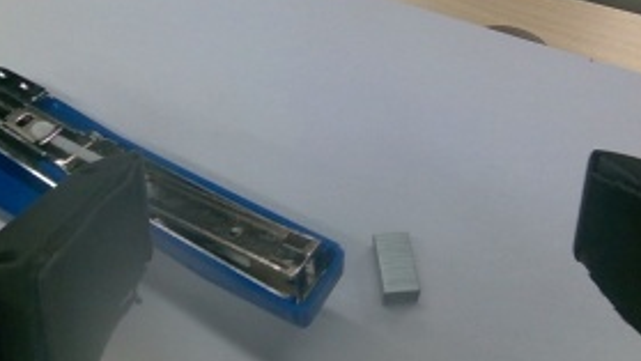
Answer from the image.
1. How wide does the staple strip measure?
To fit around the staple strip, the fingers should spread 0.6 inches.
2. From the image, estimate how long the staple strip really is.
In the real world, the longest dimension of the staple strip is about 1.0 inches.
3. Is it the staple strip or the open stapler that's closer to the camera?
Between the staple strip and the open stapler, the one closer to the camera is the open stapler.
